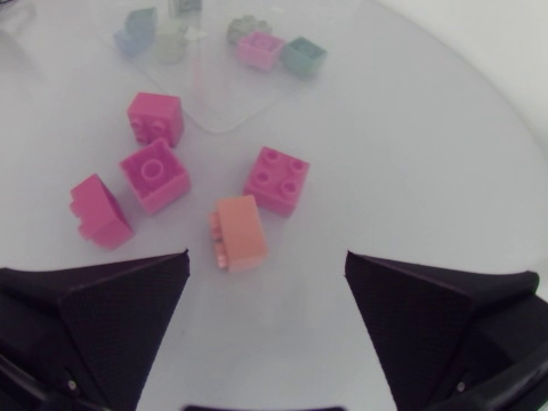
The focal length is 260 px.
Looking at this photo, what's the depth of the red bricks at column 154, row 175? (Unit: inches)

About 5.5 inches from the camera.

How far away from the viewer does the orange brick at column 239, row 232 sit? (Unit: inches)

It's about 4.7 inches away.

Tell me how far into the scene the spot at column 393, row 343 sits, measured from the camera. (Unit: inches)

Depth: 2.6 inches.

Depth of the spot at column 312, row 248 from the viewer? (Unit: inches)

Close to 6.1 inches.

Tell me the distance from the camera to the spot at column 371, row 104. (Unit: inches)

It's about 8.7 inches away.

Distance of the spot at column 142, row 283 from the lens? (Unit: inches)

I'd estimate 2.6 inches.

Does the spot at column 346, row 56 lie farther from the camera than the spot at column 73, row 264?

yes

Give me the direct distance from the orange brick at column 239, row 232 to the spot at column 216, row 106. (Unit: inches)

My estimate is 4.4 inches.

